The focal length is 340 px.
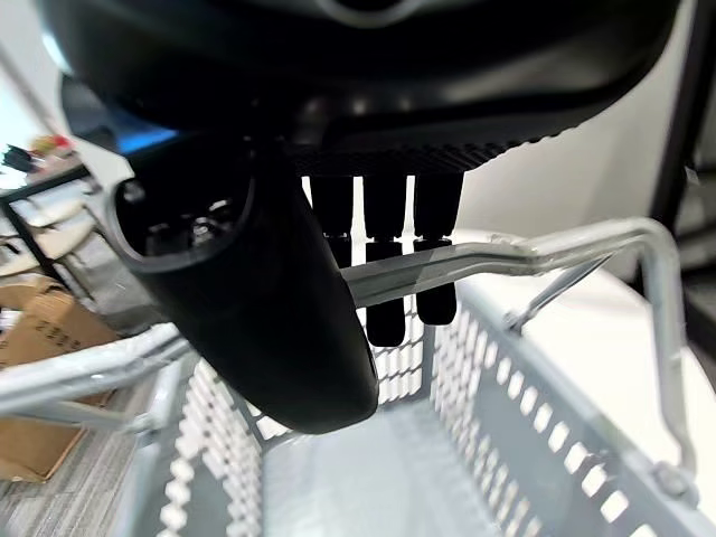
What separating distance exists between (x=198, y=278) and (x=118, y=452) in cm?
135.0

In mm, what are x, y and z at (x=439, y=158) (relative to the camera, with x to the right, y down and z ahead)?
(18, -27, 75)

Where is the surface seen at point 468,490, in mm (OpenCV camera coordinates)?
(108, 204, 326)

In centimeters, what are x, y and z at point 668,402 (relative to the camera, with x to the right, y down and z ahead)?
(15.7, 6.2, 16.9)

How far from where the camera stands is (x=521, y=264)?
0.12 metres

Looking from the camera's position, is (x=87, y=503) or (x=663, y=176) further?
(x=87, y=503)

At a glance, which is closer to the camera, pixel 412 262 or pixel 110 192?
pixel 110 192

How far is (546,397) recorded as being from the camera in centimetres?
21.2

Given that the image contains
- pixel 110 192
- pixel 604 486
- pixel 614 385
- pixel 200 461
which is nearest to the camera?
pixel 110 192

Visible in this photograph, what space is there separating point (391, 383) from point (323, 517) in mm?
146

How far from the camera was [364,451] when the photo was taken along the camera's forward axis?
376 mm

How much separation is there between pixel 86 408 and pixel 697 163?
1077 millimetres

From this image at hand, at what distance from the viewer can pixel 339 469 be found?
363 mm

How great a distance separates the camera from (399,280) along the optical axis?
9.7 centimetres

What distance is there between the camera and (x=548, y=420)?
211mm

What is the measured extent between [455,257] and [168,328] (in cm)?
10.4

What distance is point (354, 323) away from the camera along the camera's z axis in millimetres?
75

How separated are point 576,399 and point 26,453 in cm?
128.1

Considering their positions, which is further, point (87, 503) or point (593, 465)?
point (87, 503)

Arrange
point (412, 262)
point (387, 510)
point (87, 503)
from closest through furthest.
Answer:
1. point (412, 262)
2. point (387, 510)
3. point (87, 503)

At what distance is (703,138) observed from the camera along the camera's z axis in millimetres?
711

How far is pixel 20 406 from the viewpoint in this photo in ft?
0.29

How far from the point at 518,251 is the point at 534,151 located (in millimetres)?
745
